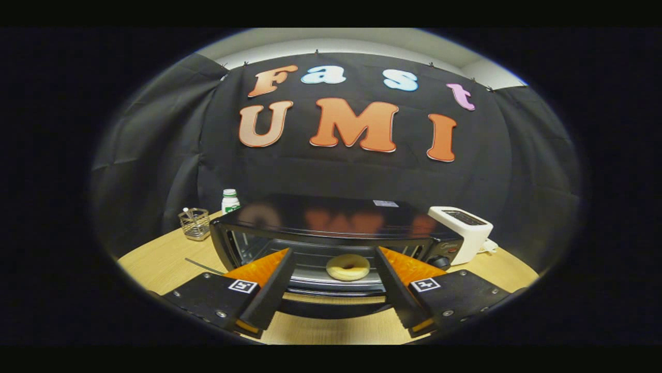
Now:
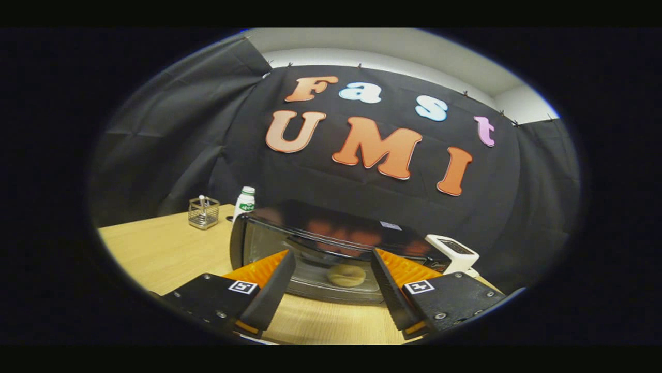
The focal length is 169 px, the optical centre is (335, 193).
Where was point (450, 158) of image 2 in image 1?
[433, 124]
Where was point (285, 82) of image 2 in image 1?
[245, 80]
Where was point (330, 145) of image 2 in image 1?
[305, 130]
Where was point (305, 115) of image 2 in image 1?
[272, 106]
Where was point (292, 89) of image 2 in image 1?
[253, 85]
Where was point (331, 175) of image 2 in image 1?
[314, 160]
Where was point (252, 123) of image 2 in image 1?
[223, 125]
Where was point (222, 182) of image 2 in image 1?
[210, 189]
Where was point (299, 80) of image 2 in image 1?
[257, 75]
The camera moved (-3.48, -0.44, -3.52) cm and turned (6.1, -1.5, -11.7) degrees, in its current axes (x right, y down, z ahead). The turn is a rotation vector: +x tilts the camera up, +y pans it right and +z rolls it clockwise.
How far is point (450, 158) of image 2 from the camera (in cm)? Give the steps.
In image 1: (433, 124)
Lens distortion: too large to triangulate
Estimated depth ≈ 72.9 cm
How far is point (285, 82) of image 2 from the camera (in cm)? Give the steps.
In image 1: (245, 80)
Lens distortion: too large to triangulate
Estimated depth ≈ 80.3 cm
